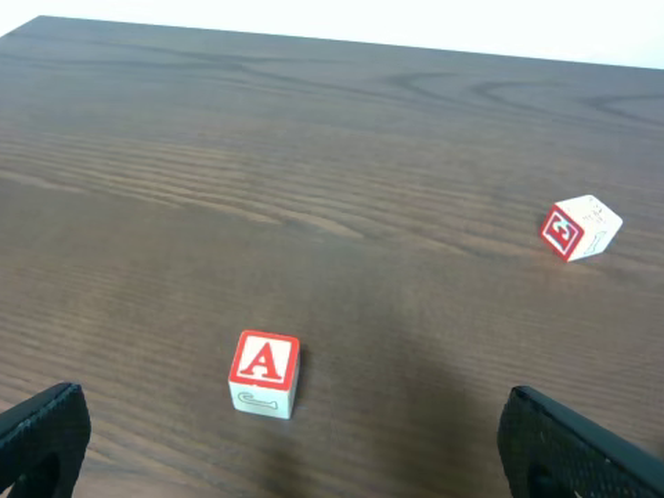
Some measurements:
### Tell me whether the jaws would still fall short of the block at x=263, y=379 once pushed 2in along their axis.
yes

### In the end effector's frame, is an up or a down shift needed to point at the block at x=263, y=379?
down

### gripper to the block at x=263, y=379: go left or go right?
left

